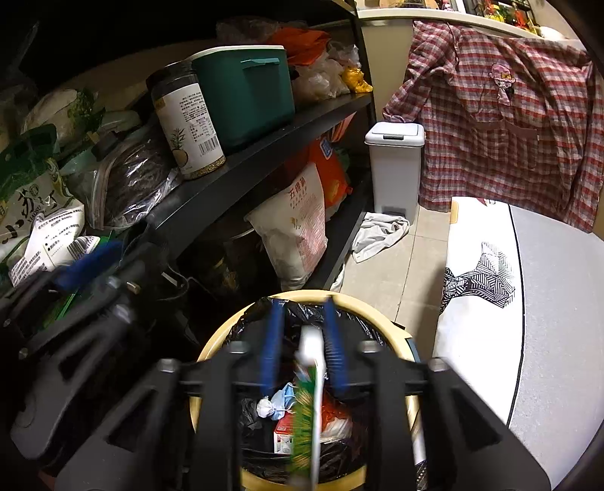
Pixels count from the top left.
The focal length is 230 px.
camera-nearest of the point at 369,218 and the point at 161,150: The point at 161,150
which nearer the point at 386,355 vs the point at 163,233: The point at 386,355
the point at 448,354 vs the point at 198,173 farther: The point at 198,173
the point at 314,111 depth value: 18.1in
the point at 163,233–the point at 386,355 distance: 8.2in
